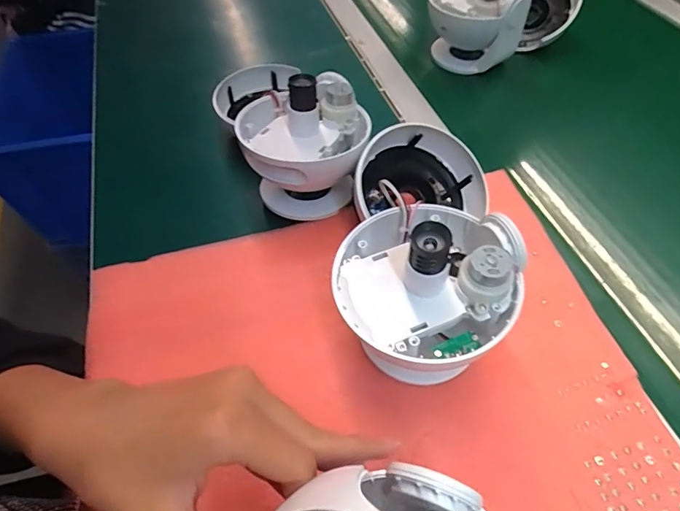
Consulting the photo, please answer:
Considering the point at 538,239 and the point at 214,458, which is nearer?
the point at 214,458

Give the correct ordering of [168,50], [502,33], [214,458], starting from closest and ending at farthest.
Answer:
[214,458], [502,33], [168,50]

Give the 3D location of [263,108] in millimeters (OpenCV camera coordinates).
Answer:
(-72, -139, 403)

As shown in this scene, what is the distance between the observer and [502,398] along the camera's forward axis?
0.301 metres

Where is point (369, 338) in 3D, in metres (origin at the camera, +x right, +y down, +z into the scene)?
(0.018, 0.049, 0.253)

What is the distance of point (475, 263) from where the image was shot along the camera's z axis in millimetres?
249

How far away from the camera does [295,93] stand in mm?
349

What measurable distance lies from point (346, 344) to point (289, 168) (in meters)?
0.148

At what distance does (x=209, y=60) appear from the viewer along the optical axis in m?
0.639

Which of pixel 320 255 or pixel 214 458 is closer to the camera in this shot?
pixel 214 458

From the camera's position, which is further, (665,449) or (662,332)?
(662,332)

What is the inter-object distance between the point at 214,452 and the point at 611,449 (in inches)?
10.21

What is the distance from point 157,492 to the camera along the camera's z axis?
163 millimetres

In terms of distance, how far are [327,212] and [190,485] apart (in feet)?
0.912

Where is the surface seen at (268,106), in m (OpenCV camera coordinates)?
(-0.068, -0.142, 0.405)

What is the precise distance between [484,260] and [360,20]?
1.927 ft

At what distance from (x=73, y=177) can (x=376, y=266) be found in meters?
0.746

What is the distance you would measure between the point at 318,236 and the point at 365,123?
11.0cm

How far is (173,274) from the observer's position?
379 millimetres

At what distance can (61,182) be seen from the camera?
0.808 meters

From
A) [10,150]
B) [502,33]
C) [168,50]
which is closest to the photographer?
[502,33]

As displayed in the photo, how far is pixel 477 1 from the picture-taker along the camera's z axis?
480 mm

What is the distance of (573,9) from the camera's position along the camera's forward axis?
533 mm
